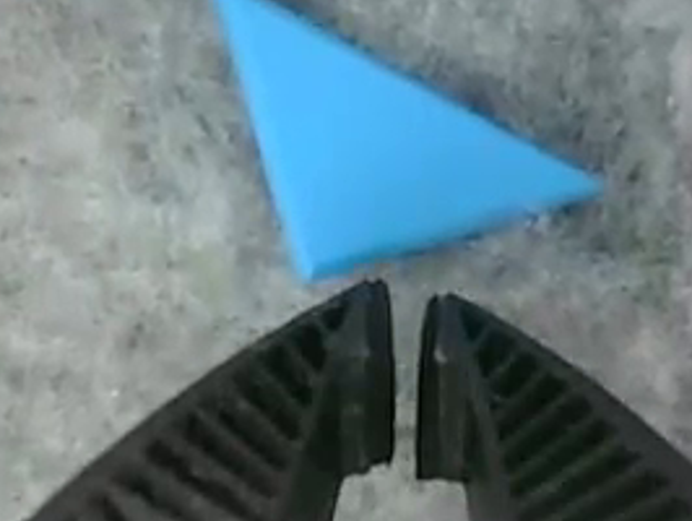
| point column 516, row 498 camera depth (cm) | 10.0 |
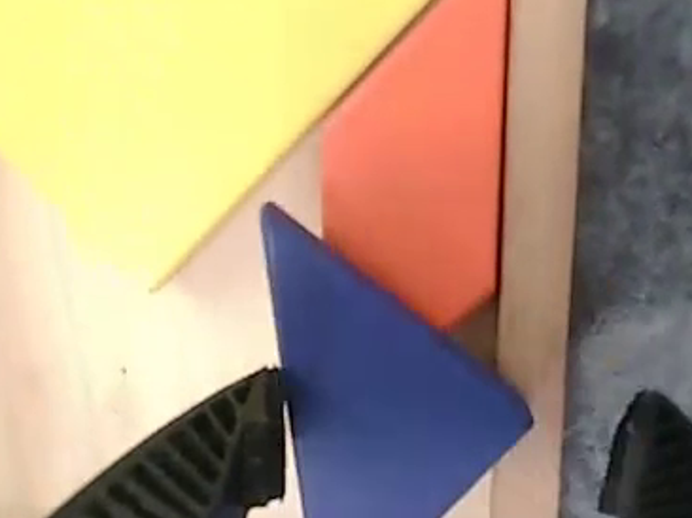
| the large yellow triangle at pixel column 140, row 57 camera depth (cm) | 12.3 |
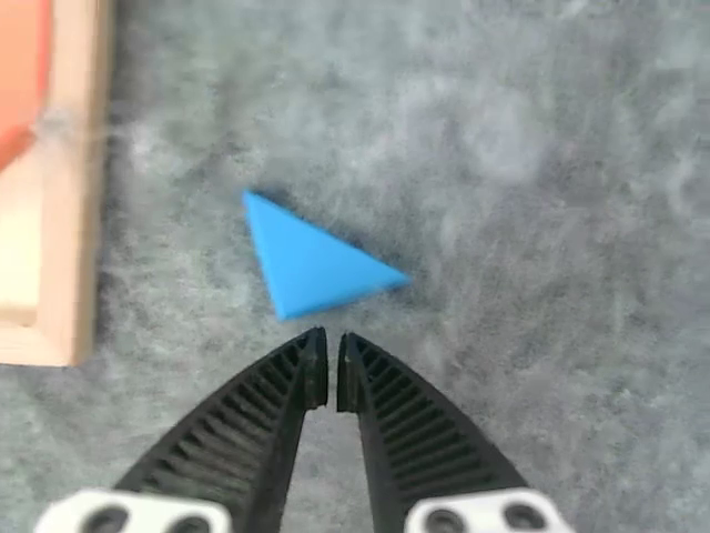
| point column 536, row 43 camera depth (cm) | 12.7 |
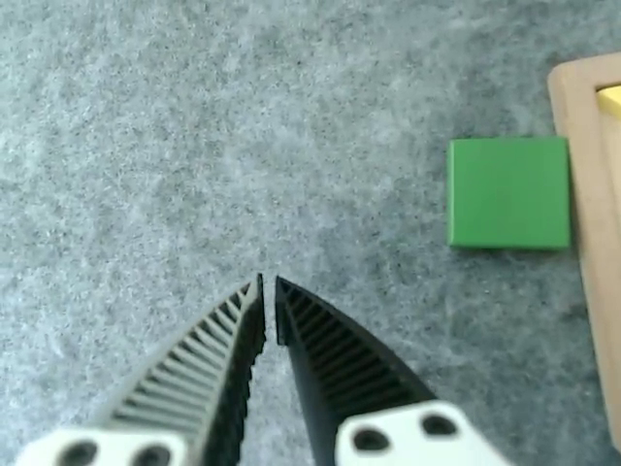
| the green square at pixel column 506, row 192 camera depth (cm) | 13.2 |
